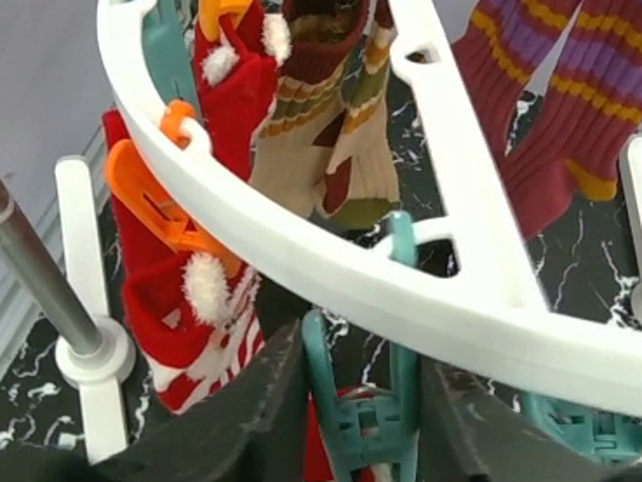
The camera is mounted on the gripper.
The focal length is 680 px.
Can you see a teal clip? Yep.
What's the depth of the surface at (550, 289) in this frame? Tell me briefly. 63.4 centimetres or so.
